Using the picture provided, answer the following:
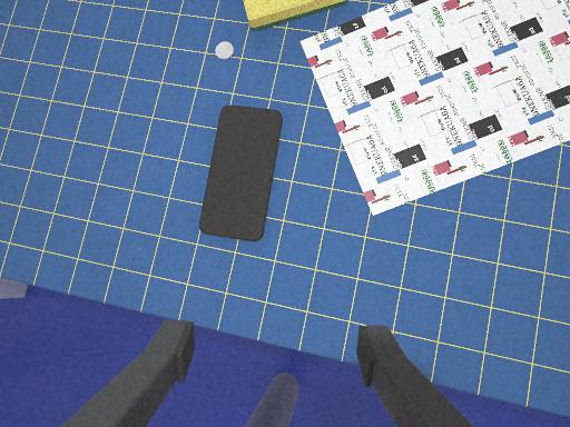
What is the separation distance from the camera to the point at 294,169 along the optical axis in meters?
0.435

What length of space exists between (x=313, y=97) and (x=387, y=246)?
0.178m

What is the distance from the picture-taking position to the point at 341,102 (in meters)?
0.440

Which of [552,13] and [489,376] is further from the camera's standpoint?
[552,13]

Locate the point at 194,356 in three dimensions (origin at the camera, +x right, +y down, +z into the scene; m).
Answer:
(-0.286, 0.451, 1.295)

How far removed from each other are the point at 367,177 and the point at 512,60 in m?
0.192

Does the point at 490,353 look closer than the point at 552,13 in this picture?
Yes

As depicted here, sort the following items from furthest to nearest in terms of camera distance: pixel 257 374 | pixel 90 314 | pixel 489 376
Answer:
pixel 90 314
pixel 257 374
pixel 489 376

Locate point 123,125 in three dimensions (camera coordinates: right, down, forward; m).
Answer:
(-0.184, -0.101, 0.467)

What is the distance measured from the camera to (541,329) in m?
0.384

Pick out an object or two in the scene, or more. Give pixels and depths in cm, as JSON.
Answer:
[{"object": "coin", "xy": [224, 50], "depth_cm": 46.3}, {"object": "phone", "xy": [241, 172], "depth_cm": 43.3}]

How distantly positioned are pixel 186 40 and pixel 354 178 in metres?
0.251

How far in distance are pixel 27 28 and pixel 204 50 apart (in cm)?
22.9

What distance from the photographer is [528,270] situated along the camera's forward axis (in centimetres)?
39.3

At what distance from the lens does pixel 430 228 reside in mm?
410

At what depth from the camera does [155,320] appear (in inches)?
52.23

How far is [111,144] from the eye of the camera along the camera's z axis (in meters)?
0.465

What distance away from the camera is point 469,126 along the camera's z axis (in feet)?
1.378
